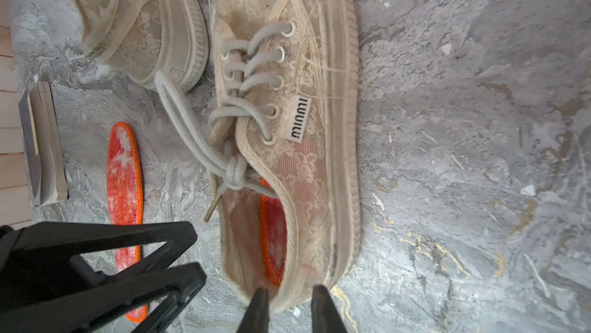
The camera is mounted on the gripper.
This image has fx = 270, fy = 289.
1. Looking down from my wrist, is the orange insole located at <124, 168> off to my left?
Yes
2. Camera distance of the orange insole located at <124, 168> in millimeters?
329
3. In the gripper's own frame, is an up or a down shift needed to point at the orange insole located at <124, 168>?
down
